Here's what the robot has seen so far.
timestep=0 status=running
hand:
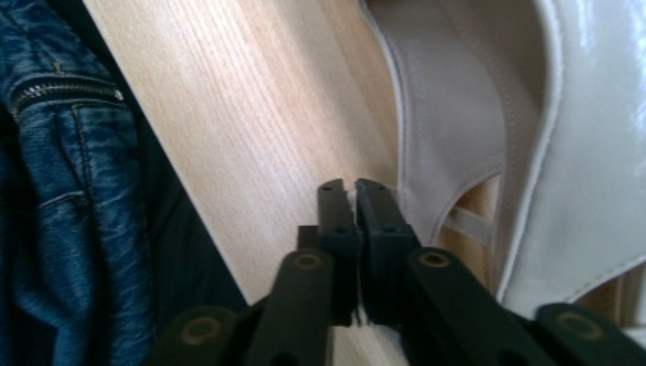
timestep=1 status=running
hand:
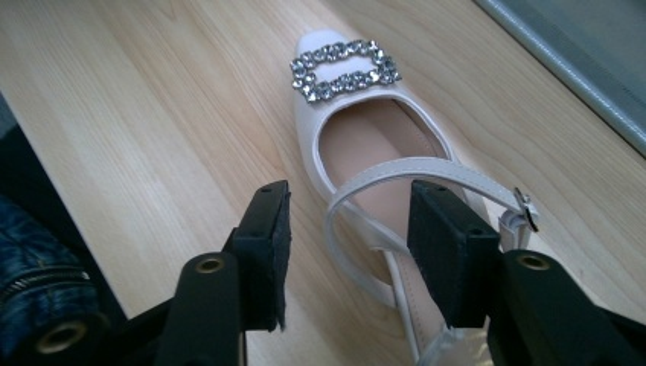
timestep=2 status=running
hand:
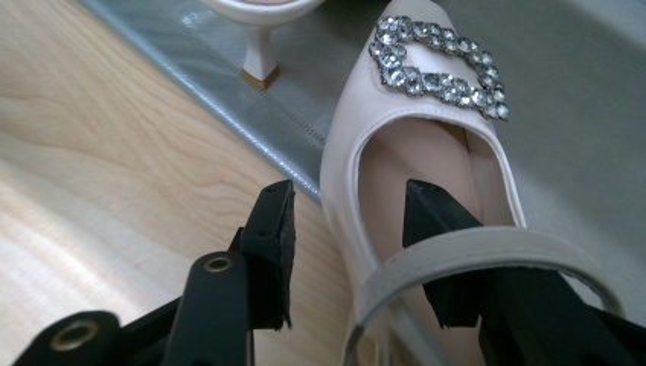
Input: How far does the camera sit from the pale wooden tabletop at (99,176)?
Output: around 0.159 m
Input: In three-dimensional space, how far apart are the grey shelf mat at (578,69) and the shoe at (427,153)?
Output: around 0.121 m
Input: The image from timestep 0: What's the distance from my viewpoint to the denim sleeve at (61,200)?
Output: around 0.157 m
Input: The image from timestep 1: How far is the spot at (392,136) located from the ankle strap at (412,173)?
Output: around 0.101 m
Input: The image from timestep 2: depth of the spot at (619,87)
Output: around 0.199 m
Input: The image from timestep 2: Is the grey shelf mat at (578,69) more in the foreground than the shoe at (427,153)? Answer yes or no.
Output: no
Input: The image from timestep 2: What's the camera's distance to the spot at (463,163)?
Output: around 0.168 m
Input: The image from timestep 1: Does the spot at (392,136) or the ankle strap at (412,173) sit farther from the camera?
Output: the spot at (392,136)
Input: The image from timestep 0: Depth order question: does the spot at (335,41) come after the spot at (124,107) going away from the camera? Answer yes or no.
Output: no
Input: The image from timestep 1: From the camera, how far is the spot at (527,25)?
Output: around 0.232 m
